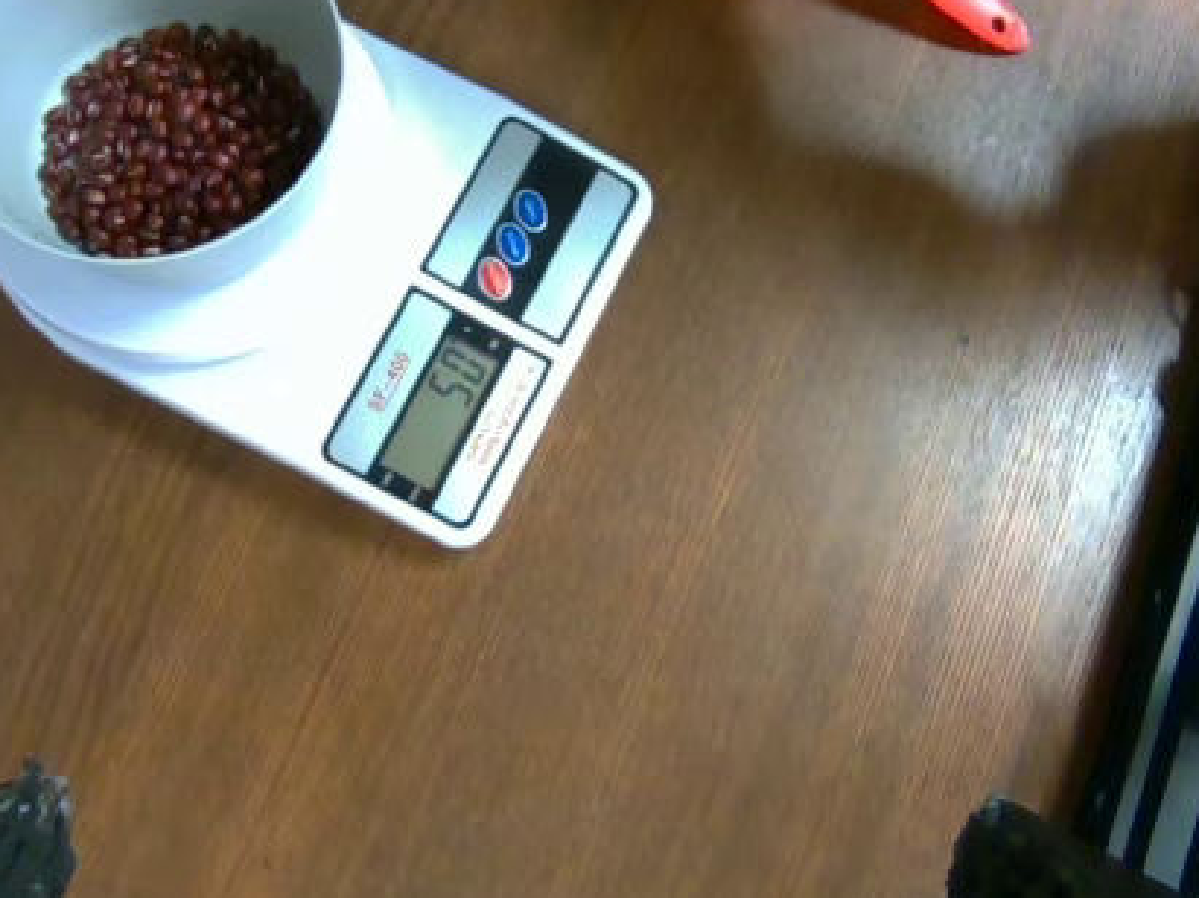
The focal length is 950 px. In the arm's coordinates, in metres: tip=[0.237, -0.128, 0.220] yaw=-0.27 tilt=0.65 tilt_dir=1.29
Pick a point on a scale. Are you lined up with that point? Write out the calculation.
Scale: at (380, 357)
Going straight down, the gripper lands at: (515, 738)
Gap right in the picture: about -0.047 m
Gap up in the picture: about 0.126 m
Picture right, in the arm's axes = (cos(yaw), sin(yaw)) = (cos(-0.27), sin(-0.27)) = (0.964, -0.267)
Picture up, in the arm's axes = (-sin(yaw), cos(yaw)) = (0.267, 0.964)
Move = gap right * picture right + gap up * picture up = -0.047 * (0.964, -0.267) + 0.126 * (0.267, 0.964) = (-0.012, 0.134) m
New position = tip + move = (0.237, -0.128) + (-0.012, 0.134) = (0.225, 0.006) m
Distance to move = sqrt((-0.012)^2 + 0.134^2) = 0.135 m
Lined up (within 0.02 m)? 0.135 >= 0.02, so no
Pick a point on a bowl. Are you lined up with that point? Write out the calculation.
Bowl: at (16, 30)
Going straight down, the gripper lands at: (515, 738)
Gap right in the picture: about -0.156 m
Gap up in the picture: about 0.213 m
Picture right, in the arm's axes = (cos(yaw), sin(yaw)) = (cos(-0.27), sin(-0.27)) = (0.964, -0.267)
Picture up, in the arm's axes = (-sin(yaw), cos(yaw)) = (0.267, 0.964)
Move = gap right * picture right + gap up * picture up = -0.156 * (0.964, -0.267) + 0.213 * (0.267, 0.964) = (-0.094, 0.247) m
New position = tip + move = (0.237, -0.128) + (-0.094, 0.247) = (0.143, 0.119) m
Distance to move = sqrt((-0.094)^2 + 0.247^2) = 0.264 m
Lined up (within 0.02 m)? 0.264 >= 0.02, so no
